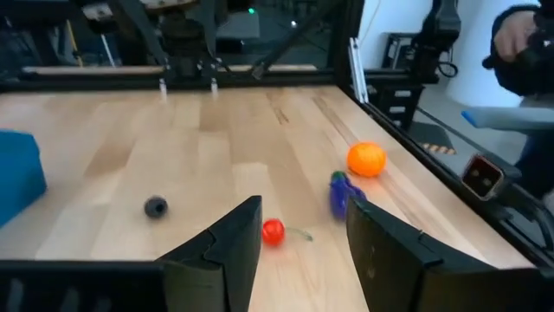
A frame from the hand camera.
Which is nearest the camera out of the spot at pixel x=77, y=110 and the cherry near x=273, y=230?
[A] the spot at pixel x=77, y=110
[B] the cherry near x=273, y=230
B
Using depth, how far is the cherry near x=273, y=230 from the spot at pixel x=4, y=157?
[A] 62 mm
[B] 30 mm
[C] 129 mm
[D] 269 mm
D
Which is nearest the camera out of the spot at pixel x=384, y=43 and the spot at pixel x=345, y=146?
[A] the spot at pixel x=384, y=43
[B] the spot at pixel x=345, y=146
B
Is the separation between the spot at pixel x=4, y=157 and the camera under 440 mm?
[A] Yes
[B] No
A
